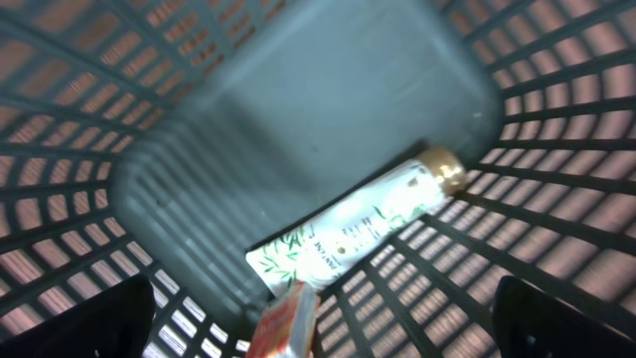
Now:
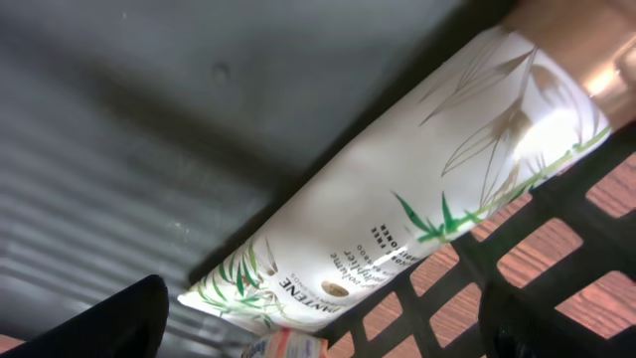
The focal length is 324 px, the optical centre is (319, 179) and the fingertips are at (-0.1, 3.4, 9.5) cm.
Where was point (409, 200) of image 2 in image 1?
[378, 208]
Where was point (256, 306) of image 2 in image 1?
[294, 259]
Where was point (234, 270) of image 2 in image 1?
[289, 237]
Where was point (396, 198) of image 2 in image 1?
[373, 207]
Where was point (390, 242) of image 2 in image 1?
[369, 223]
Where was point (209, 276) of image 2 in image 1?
[272, 241]
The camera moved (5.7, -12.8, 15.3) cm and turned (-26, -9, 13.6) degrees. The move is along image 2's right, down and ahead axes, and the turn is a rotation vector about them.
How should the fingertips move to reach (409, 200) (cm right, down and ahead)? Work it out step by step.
Match in image 1: (378, 208)
Lens distortion: small
With the camera's turn undone = (378, 208) rotated by (26, 9, -13.6) degrees = (427, 30)
Disparity in y = 30 − 200 = -170 px
Pixels from centre = 30 − 179 = -149 px
Depth = (focal length × move down − pixels from centre × move ahead) ÷ disparity = (324 × (-12.8) − (-149) × 15.3) ÷ (-170) = (-4147.2 − (-2279.7)) ÷ (-170) = -1867.5 ÷ (-170) = 11.0 cm
Right of the camera = (x − centre x) × depth ÷ focal length = (409 − 319) × 11.0 ÷ 324 = 3.1 cm
Down from the camera = (y − centre y) × depth ÷ focal length = (200 − 179) × 11.0 ÷ 324 = 0.7 cm
Offset = (right, down, depth) − fingertips = (3.1, 0.7, 11.0) − (-0.1, 3.4, 9.5) = (3.2, -2.7, 1.5) cm
Is that point where the fingertips would close? no
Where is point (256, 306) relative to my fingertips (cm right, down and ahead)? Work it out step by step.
Match in image 1: (294, 259)
Lens distortion: small
With the camera's turn undone = (294, 259) rotated by (26, 9, -13.6) degrees = (347, 108)
Disparity in y = 108 − 306 = -198 px
Pixels from centre = 108 − 179 = -71 px
Depth = (focal length × move down − pixels from centre × move ahead) ÷ disparity = (324 × (-12.8) − (-71) × 15.3) ÷ (-198) = (-4147.2 − (-1086.3)) ÷ (-198) = -3060.9 ÷ (-198) = 15.5 cm
Right of the camera = (x − centre x) × depth ÷ focal length = (256 − 319) × 15.5 ÷ 324 = -3.0 cm
Down from the camera = (y − centre y) × depth ÷ focal length = (306 − 179) × 15.5 ÷ 324 = 6.1 cm
Offset = (right, down, depth) − fingertips = (-3.0, 6.1, 15.5) − (-0.1, 3.4, 9.5) = (-2.9, 2.7, 6.0) cm
Is that point where the fingertips would close? no
